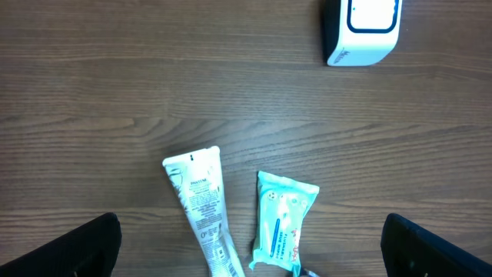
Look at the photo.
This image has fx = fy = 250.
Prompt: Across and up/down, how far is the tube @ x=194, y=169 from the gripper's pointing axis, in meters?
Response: left 0.069m; down 0.109m

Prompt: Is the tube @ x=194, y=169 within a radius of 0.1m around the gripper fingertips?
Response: nope

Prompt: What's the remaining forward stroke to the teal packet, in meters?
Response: 0.204m

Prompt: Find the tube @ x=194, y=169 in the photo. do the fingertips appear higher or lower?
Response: lower

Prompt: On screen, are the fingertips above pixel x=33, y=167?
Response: nope

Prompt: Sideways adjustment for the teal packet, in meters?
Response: right 0.055m

